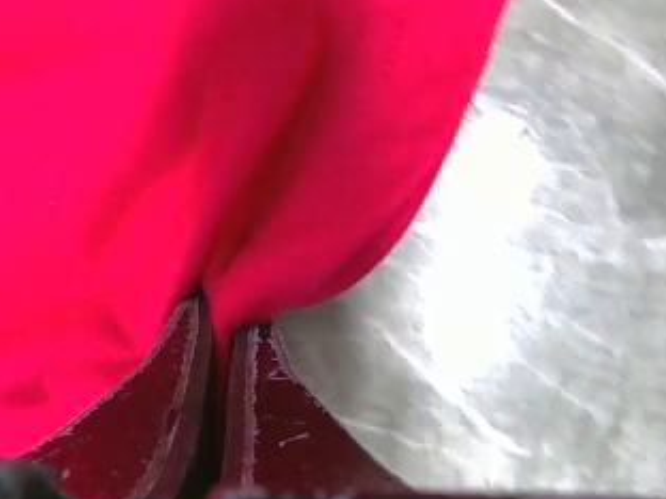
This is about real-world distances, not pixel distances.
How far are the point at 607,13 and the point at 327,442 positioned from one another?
0.095 metres

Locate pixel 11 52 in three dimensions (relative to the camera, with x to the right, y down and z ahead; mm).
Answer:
(-54, -34, 137)

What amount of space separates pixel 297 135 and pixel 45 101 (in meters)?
0.044

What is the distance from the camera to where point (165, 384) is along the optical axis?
0.104 meters

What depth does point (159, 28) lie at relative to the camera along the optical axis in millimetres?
136

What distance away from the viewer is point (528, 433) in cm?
16.7

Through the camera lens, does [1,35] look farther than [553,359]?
No

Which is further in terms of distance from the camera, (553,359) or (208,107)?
(553,359)

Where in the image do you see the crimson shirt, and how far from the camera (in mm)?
[16,94], 138 mm

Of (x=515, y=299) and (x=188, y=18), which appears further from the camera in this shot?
(x=515, y=299)

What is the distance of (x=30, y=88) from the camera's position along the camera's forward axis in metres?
0.138

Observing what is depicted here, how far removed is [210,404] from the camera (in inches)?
4.07

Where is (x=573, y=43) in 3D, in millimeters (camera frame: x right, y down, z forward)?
(41, -36, 146)

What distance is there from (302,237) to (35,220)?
4.7 cm

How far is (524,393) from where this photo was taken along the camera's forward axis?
164mm

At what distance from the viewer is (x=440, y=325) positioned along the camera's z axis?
0.160 m

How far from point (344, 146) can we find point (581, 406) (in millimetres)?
69

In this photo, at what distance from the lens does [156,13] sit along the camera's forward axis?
135mm
